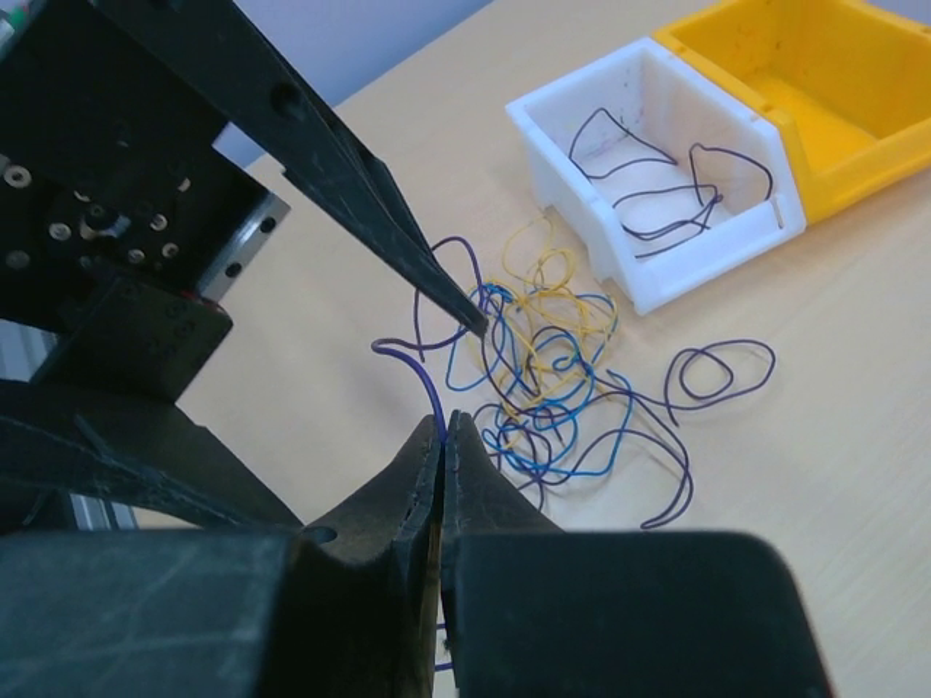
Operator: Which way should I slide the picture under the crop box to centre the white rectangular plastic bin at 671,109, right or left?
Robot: Left
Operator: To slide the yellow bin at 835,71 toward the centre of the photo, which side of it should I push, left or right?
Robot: Right
